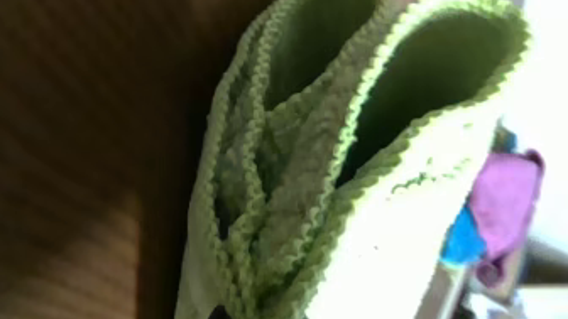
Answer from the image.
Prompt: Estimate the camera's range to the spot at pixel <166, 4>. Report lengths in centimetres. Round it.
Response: 10 centimetres

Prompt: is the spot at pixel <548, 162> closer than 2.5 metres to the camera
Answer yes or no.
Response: yes

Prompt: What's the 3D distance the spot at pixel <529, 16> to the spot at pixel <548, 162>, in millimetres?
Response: 444 millimetres

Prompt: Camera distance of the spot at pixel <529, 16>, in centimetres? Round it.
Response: 72 centimetres

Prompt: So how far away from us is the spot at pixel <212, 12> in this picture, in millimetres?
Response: 116 millimetres

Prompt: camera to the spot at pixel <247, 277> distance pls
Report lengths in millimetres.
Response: 84 millimetres

